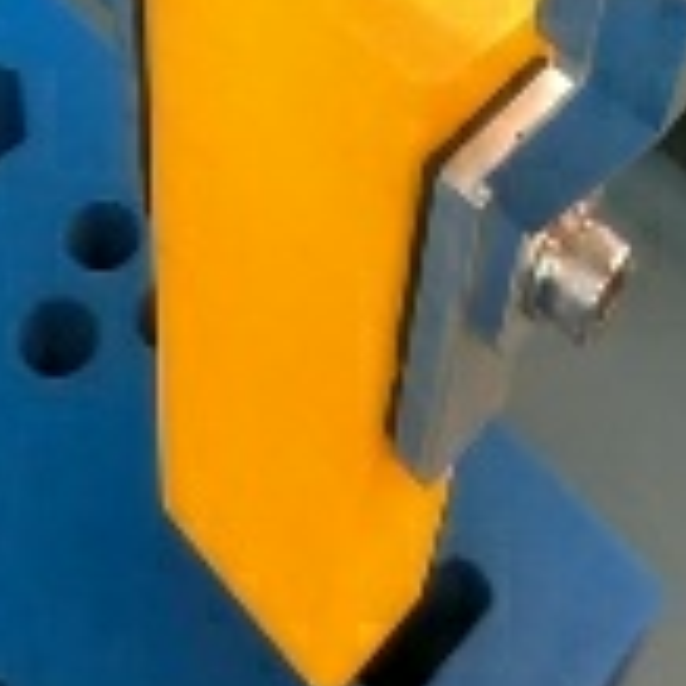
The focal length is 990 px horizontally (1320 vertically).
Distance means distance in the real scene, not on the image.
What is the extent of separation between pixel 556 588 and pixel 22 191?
14.4 cm

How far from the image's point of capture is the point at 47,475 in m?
0.20

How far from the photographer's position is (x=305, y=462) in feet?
0.47

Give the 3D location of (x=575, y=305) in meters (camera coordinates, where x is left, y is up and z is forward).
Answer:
(-0.025, 0.003, 0.111)

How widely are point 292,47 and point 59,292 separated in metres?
0.12

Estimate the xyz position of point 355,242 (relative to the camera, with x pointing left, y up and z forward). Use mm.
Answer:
(-1, 9, 119)

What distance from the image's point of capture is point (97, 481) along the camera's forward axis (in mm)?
198

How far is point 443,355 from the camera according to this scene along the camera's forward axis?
0.391ft

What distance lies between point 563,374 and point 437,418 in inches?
7.04

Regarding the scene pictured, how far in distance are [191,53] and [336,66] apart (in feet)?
0.08

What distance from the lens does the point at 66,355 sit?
229mm

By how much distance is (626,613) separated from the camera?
0.644 ft

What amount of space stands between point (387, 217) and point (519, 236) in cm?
1.5

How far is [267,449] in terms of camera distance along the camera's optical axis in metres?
0.15

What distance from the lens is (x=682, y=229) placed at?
337mm

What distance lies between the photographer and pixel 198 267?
0.470ft

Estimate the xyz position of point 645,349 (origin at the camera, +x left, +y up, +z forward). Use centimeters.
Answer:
(-8.9, -0.2, 30.6)
